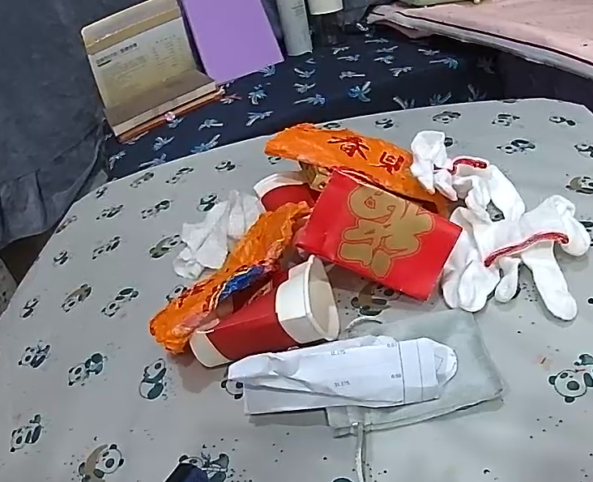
Input: Find the distance between the point at (232, 326) and the camera. Answer in a sentence.
Output: The point at (232, 326) sits about 28.1 cm away.
Input: Find the distance between the point at (446, 99) and the point at (361, 426). Answer in a sentence.
Output: I'd say 75.6 cm.
Input: Which sits further from the lens, the crumpled receipt at (345, 370) or the point at (416, 44)? Answer in a sentence.
Output: The point at (416, 44) is farther.
Input: I need to know: is the point at (87, 196) nearer the camera than the red paper cup at (272, 322) is?
Output: No
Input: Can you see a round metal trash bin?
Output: No
Input: In terms of depth, which comes first from the camera: the grey drawstring pouch or the point at (405, 9)? Answer in a sentence.
Output: The grey drawstring pouch is nearer.
Input: Give a pixel on a red packet, and its distance along the optical axis in cm.
Output: (381, 232), 30.6 cm
